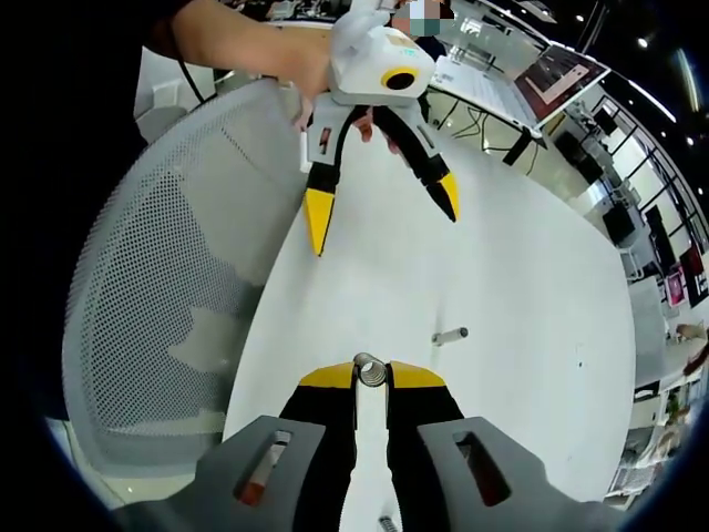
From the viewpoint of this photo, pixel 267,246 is 0.288 m away.
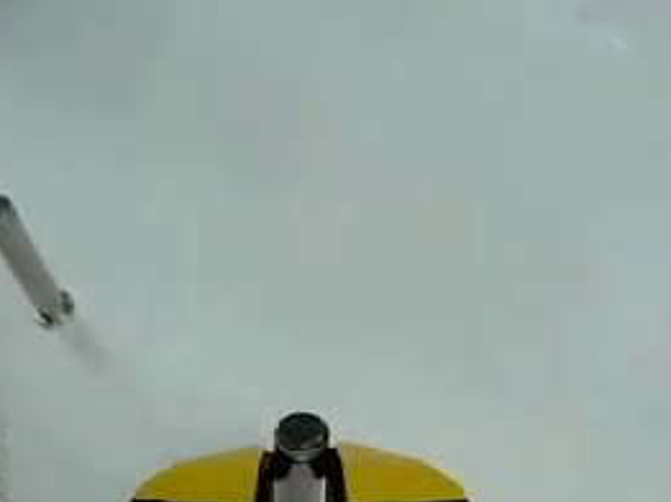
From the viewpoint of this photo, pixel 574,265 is 0.214 m away.
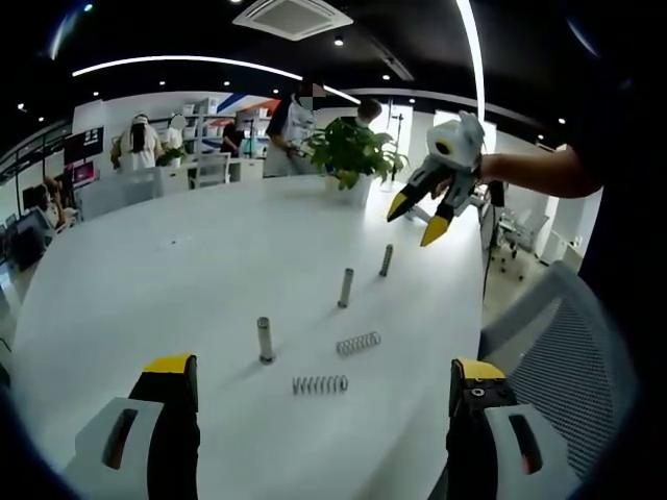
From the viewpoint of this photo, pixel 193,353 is 0.192 m away.
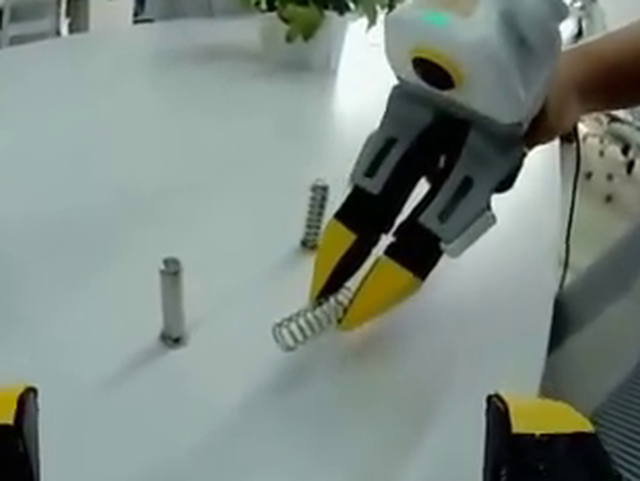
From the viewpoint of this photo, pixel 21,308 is 0.231 m away.
